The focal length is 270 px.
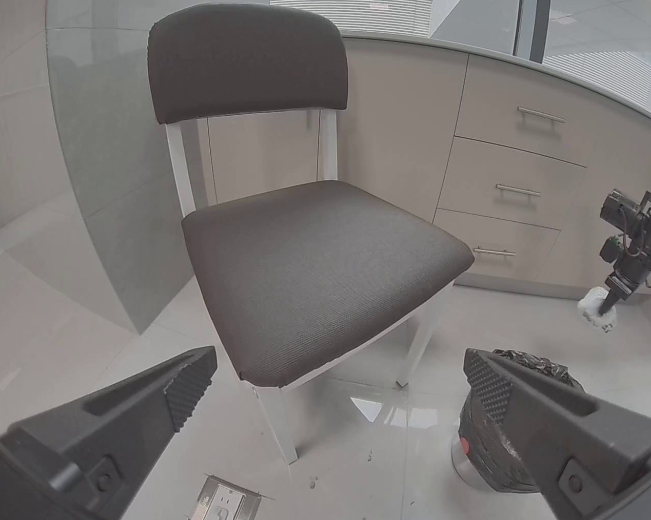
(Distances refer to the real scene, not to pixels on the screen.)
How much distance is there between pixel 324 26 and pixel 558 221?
88.3 centimetres

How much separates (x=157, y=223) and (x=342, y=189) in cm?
56.5

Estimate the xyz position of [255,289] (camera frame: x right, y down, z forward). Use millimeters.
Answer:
(-80, 34, 300)

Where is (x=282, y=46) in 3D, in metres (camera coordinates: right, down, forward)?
(-0.082, -0.382, 0.383)

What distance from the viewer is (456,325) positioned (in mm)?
829

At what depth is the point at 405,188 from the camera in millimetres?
748

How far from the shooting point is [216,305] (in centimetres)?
28.6

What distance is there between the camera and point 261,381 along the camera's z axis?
9.06 inches

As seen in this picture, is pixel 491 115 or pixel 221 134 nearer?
pixel 491 115

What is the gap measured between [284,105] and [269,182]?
391mm

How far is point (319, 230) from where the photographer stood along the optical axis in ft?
1.327

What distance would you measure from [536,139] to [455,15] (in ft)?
2.401

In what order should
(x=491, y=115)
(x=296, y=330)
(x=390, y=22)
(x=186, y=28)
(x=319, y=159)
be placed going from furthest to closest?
(x=390, y=22) → (x=319, y=159) → (x=491, y=115) → (x=186, y=28) → (x=296, y=330)

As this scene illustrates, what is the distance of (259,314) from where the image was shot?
0.272 metres

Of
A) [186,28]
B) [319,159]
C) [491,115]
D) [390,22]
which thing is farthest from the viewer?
[390,22]

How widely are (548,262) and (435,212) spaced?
0.483 m

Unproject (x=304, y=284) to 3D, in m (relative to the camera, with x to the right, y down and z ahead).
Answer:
(-0.024, 0.029, 0.308)

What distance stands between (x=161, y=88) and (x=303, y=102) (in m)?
0.268

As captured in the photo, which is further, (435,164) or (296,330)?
(435,164)

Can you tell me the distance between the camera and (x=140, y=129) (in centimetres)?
54.6

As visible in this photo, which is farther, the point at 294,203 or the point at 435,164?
the point at 435,164

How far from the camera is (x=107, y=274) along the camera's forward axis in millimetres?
561

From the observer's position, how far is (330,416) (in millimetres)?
600
